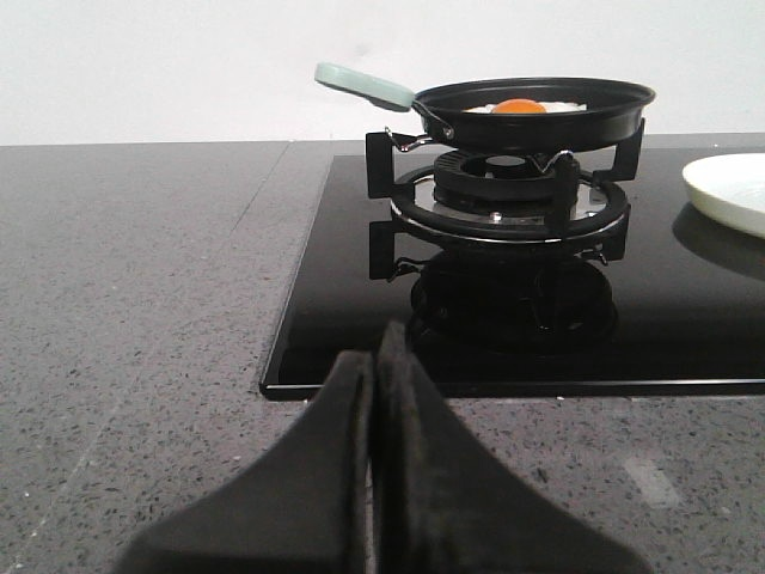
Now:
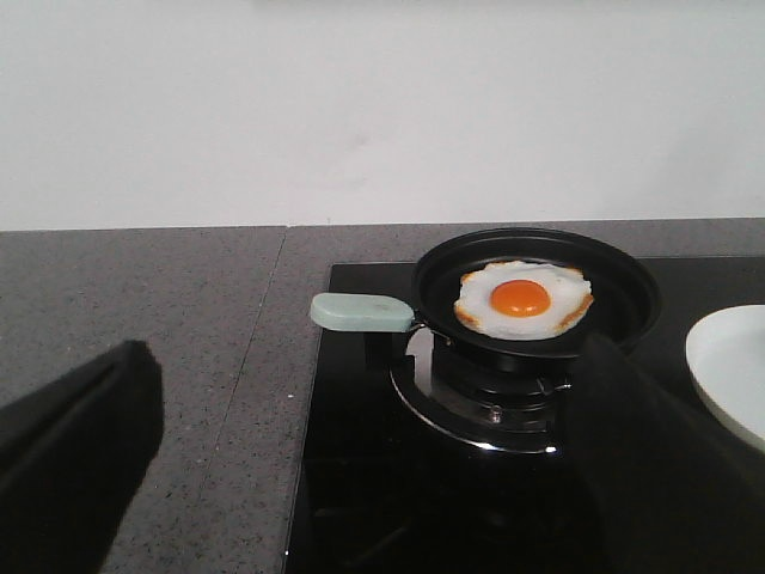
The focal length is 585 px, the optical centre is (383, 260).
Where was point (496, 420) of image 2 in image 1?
[496, 220]
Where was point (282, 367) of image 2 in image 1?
[285, 211]
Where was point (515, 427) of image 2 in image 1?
[515, 224]
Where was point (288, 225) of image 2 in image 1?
[291, 140]
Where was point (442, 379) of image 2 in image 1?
[443, 204]
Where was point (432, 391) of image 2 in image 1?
[432, 209]
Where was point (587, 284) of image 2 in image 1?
[582, 106]
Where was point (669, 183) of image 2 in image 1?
[661, 94]
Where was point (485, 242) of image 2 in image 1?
[484, 91]
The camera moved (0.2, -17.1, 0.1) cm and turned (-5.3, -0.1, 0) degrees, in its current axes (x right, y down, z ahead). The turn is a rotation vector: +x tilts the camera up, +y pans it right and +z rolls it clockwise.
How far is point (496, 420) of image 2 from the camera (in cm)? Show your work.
In image 1: (496, 220)
Lens distortion: small
With the camera's turn undone = (496, 220) rotated by (5.3, 0.1, 0) degrees = (498, 165)
Shift in y = 165 - 420 = -255 px
Pixels from centre = 165 - 260 = -95 px
Depth = (focal length · move down - pixels from centre · move ahead) / shift = (585 · (-17.1) - (-95) · 0.1) / (-255) = (-10003.5 - (-9.5)) / (-255) = -9994 / (-255) = 39.2 cm
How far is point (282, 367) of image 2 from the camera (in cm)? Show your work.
In image 1: (285, 211)
Lens distortion: small
With the camera's turn undone = (285, 211) rotated by (5.3, 0.1, 0) degrees = (285, 156)
Shift in y = 156 - 367 = -211 px
Pixels from centre = 156 - 260 = -104 px
Depth = (focal length · move down - pixels from centre · move ahead) / shift = (585 · (-17.1) - (-104) · 0.1) / (-211) = (-10003.5 - (-10.4)) / (-211) = -9993.1 / (-211) = 47.4 cm
